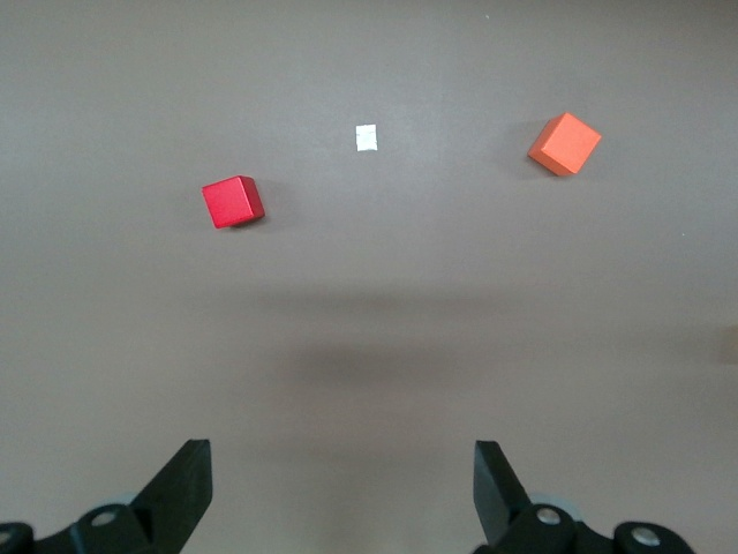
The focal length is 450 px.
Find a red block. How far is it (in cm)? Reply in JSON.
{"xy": [232, 199], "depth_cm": 50.9}
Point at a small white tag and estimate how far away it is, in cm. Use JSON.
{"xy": [364, 132], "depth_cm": 54.1}
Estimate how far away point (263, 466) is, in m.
0.624
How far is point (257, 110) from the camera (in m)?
0.538
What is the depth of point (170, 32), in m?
0.523
